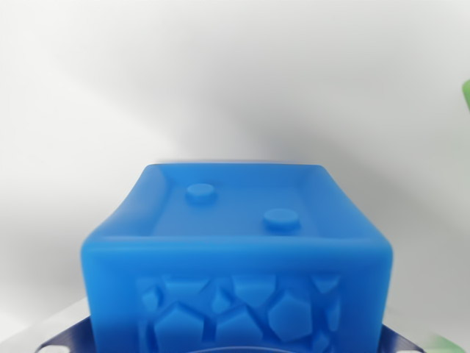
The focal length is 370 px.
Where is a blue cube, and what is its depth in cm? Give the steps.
Position in the image: (216, 255)
Opposite edges: (82, 258), (391, 258)
Size in the image = 391 − 82 = 309 px
Real size ≈ 5.6 cm
Depth = focal length × real size ÷ size in the image = 370 × 5.6 ÷ 309 = 6.7 cm
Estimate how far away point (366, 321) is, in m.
0.07
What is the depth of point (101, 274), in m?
0.07
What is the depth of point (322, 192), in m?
0.10
